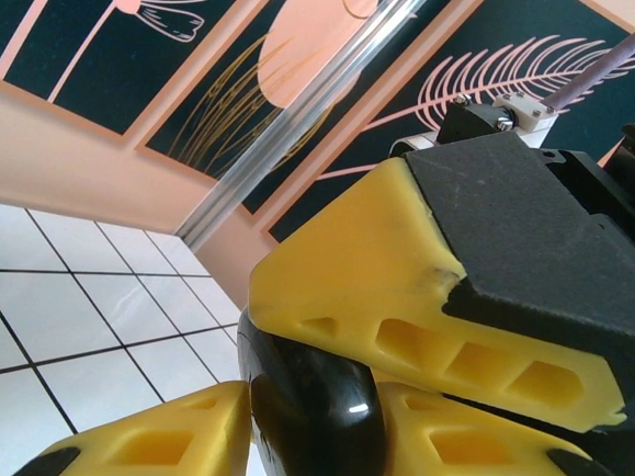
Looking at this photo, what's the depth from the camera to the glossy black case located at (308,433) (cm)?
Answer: Approximately 7 centimetres.
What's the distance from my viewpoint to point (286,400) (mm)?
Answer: 76 millimetres, roughly.
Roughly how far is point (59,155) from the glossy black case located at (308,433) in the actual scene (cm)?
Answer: Estimated: 53 centimetres.
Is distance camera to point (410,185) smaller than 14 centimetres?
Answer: yes
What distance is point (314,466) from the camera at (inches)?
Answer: 3 inches or so.
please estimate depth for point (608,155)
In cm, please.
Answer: Depth: 65 centimetres.
